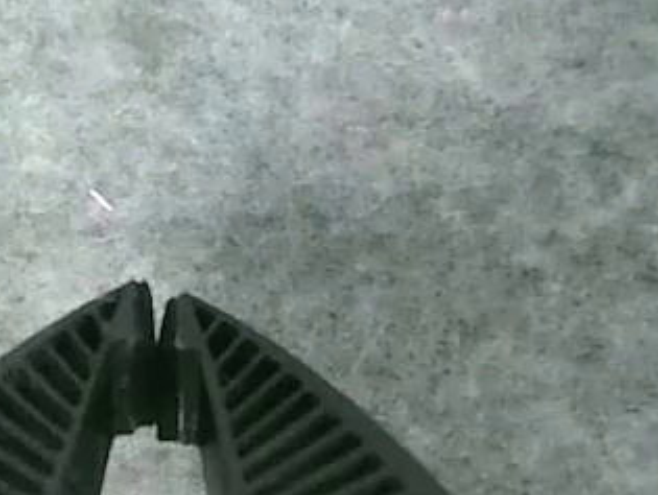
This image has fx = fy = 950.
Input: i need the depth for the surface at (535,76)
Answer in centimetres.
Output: 14.8 cm
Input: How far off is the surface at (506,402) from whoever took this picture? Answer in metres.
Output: 0.148 m
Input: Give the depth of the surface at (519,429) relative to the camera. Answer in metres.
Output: 0.148 m
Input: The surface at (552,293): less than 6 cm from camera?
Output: no
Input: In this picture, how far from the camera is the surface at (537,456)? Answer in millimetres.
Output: 148 mm
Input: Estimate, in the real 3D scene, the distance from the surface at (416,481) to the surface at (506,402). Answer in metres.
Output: 0.061 m
